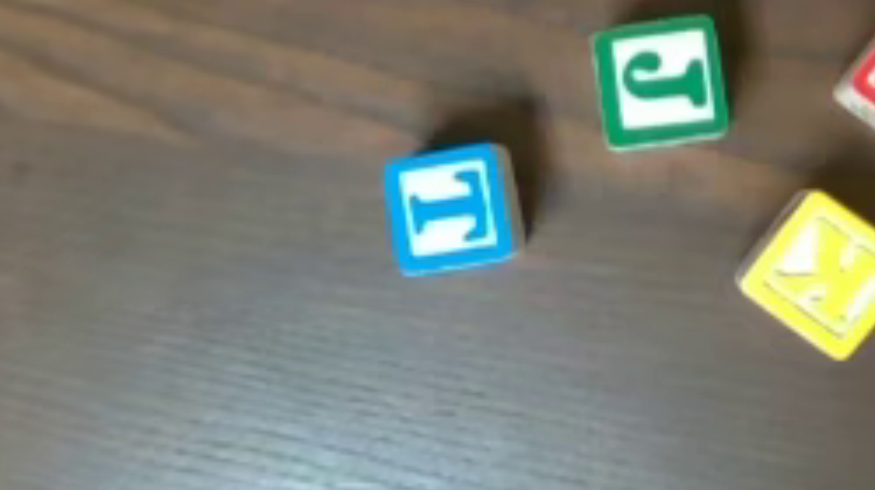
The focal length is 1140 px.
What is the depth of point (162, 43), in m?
0.35
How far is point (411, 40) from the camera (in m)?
0.33
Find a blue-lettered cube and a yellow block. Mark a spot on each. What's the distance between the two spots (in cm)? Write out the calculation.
Blue-lettered cube: at (453, 187), depth: about 29.4 cm
Yellow block: at (824, 274), depth: about 27.0 cm
Difference in the image plane: about 8.9 cm
Depth difference = 29.4 - 27.0 = 2.4 cm
Distance = sqrt(difference in the image plane^2 + depth difference^2) = sqrt(8.9^2 + 2.4^2) = 9.2 cm
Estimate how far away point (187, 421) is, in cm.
34.4
